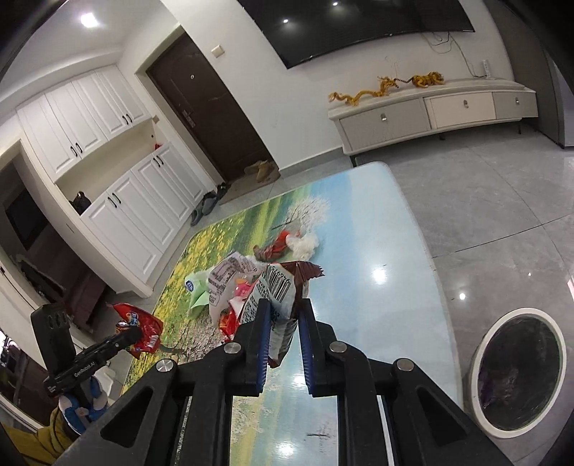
How far does the point at column 230, row 129 sit from the white wad at pixel column 305, row 246? Answer: 2.39 metres
The small red scrap at pixel column 276, row 247 to the point at column 182, row 81, how far? Answer: 2.63 metres
How far away does the small red scrap at pixel column 276, row 247 sit from the point where this was shot? Answer: It's 0.36 metres away.
How far is the point at column 167, row 147 from the point at column 226, row 124? Answer: About 0.73 metres apart.
Is the white wad at pixel column 305, row 246 at less than 0.4 metres from the camera? Answer: Yes.
